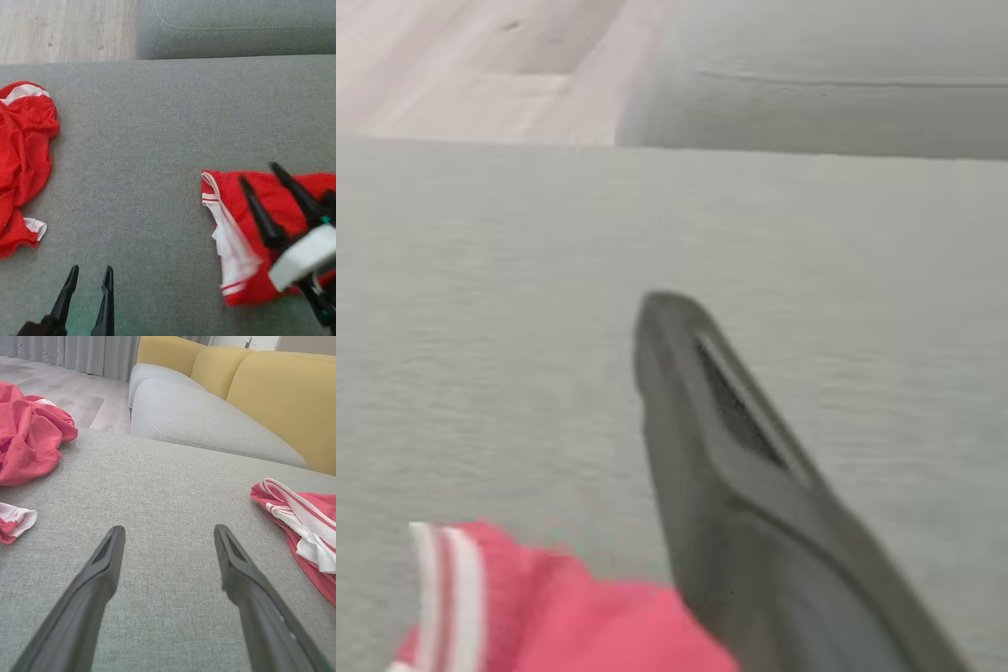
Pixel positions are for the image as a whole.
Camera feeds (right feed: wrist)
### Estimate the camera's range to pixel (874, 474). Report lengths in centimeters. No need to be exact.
29 cm

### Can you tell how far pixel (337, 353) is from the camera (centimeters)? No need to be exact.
34 cm

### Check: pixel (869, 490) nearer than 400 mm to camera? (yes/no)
yes

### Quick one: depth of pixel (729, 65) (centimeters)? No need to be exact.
59 cm

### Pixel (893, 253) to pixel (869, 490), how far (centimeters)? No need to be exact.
11 cm

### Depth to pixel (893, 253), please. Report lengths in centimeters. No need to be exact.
36 cm

